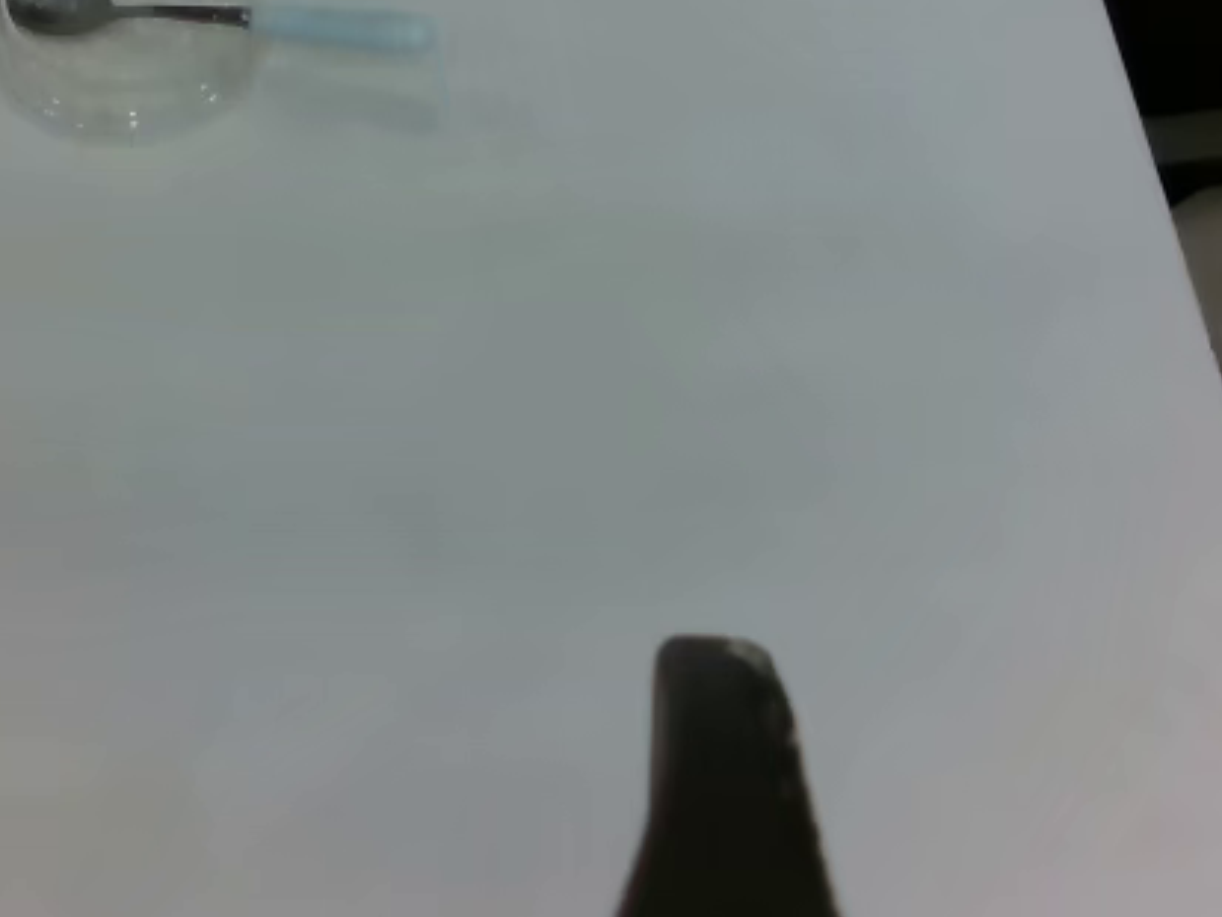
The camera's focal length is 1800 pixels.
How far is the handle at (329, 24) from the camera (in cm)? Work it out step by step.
True size ≈ 5.8 cm
Edges: (253, 16), (433, 36)
Size in the image = √((433 − 253)² + (36 − 16)²) = 181 px
Depth = focal length × true size / size in the image = 1800 × 5.8 / 181 = 57.7 cm
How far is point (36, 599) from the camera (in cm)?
47.6
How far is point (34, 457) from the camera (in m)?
0.50
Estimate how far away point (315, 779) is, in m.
0.45
